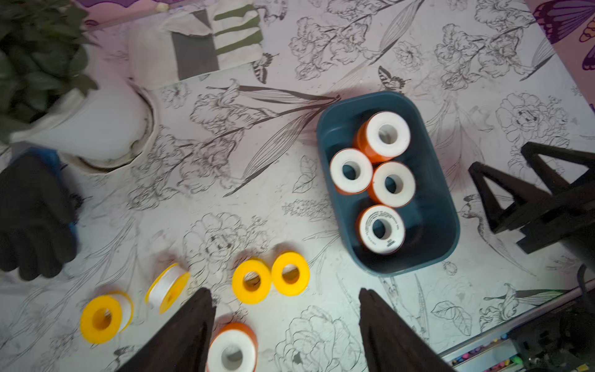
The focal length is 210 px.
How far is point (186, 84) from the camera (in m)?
0.39
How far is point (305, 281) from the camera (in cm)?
31.2
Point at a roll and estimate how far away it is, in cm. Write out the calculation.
Position in the image: (383, 137)
Edge pixels: (367, 121), (400, 154)
Apparent size = √((400 − 367)² + (154 − 121)²) = 47 px
True size ≈ 6.9 cm
Depth = focal length × true size / apparent size = 210 × 6.9 / 47 = 30.8 cm
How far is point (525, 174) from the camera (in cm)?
37.1
